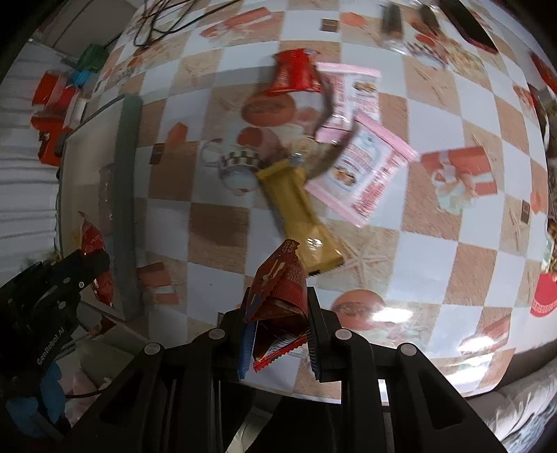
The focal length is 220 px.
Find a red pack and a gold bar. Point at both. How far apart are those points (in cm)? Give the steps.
Red pack: pixel (296, 73), depth ≈ 13.5 cm
Gold bar: pixel (296, 212), depth ≈ 15.6 cm
Offset across the image ≈ 11.4 cm
Depth offset = 15.6 − 13.5 = 2.1 cm
Total distance = √(offset across the image² + depth offset²) = √(11.4² + 2.1²) = 11.6 cm
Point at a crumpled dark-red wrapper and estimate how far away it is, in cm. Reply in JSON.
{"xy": [282, 289], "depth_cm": 8.9}
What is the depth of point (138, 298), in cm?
21.0
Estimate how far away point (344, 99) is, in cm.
14.4
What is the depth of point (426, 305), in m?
0.150
